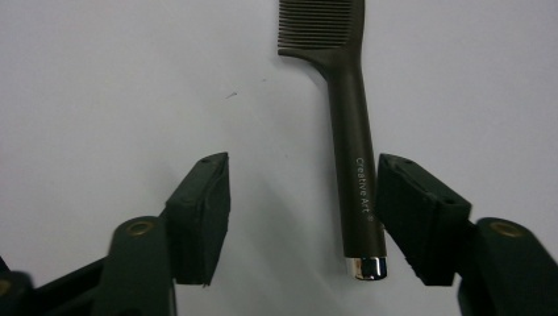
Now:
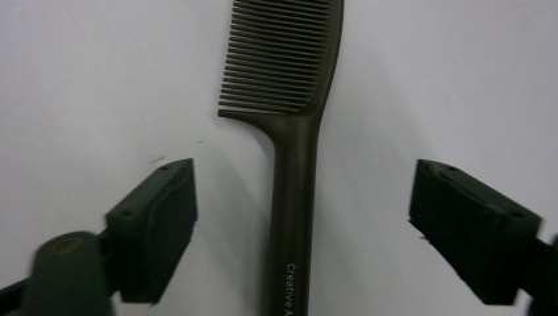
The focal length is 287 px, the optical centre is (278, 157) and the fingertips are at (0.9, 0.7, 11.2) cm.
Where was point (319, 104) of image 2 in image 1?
[357, 37]
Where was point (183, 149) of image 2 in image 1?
[251, 86]
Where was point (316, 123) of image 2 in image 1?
[359, 55]
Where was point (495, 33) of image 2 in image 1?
out of view
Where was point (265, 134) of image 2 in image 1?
[317, 71]
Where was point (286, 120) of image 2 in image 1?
[332, 55]
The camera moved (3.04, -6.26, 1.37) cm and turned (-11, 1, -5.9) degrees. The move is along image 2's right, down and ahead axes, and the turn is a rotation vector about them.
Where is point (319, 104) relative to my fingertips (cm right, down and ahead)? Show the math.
In image 1: (357, 37)
Lens distortion: small
With the camera's turn undone = (357, 37) rotated by (11, -1, 5.9) degrees = (376, -23)
Parallax in y = -23 − 104 = -127 px
Pixels from centre = -23 − 157 = -180 px
Depth = (focal length × move down − pixels from centre × move ahead) / parallax = (287 × (-6.26) − (-180) × 1.37) / (-127) = (-1796.62 − (-246.6)) / (-127) = -1550.02 / (-127) = 12.2 cm
Right of the camera = (x − centre x) × depth / focal length = (319 − 278) × 12.2 / 287 = 1.7 cm
Down from the camera = (y − centre y) × depth / focal length = (104 − 157) × 12.2 / 287 = -2.3 cm
From the fingertips = (right, down, depth) − fingertips = (1.7, -2.3, 12.2) − (0.9, 0.7, 11.2) = (0.8, -3.0, 1.0) cm
Is that point where the fingertips would close? no
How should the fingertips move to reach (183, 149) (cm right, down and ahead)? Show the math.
In image 1: (251, 86)
Lens distortion: small
With the camera's turn undone = (251, 86) rotated by (11, -1, 5.9) degrees = (255, 21)
Parallax in y = 21 − 149 = -128 px
Pixels from centre = 21 − 157 = -136 px
Depth = (focal length × move down − pixels from centre × move ahead) / parallax = (287 × (-6.26) − (-136) × 1.37) / (-128) = (-1796.62 − (-186.32)) / (-128) = -1610.3 / (-128) = 12.6 cm
Right of the camera = (x − centre x) × depth / focal length = (183 − 278) × 12.6 / 287 = -4.2 cm
Down from the camera = (y − centre y) × depth / focal length = (149 − 157) × 12.6 / 287 = -0.4 cm
From the fingertips = (right, down, depth) − fingertips = (-4.2, -0.4, 12.6) − (0.9, 0.7, 11.2) = (-5.1, -1.1, 1.4) cm
Is that point where the fingertips would close? no
